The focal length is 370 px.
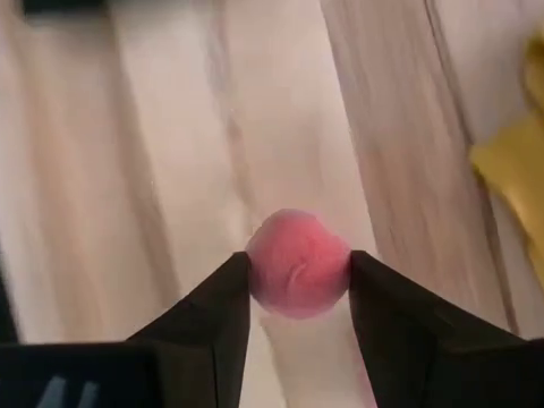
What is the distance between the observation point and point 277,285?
9.9 centimetres

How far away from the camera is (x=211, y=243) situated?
0.161 metres

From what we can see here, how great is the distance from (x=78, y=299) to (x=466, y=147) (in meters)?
0.184

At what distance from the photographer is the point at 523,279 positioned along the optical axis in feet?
0.451

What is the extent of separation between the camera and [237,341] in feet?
0.261

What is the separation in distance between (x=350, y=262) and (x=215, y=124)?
3.42 inches

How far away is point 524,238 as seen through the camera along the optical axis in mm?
136

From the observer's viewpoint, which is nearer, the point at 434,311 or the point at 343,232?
the point at 434,311

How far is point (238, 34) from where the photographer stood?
15.1cm

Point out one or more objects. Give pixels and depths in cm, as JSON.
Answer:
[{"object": "pink berry", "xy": [295, 263], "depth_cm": 9.9}]

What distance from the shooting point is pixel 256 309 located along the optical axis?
6.30 inches

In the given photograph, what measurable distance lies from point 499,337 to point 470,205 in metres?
0.091

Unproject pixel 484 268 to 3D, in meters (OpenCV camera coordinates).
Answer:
(0.081, 0.024, 0.140)

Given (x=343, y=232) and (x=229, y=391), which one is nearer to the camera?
(x=229, y=391)

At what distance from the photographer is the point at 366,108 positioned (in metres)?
0.144

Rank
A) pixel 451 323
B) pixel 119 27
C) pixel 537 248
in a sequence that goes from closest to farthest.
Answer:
pixel 451 323
pixel 537 248
pixel 119 27

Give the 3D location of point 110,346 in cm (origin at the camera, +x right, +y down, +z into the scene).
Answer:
(-1.6, 1.4, 3.6)

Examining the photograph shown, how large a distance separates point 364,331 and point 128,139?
0.129 meters
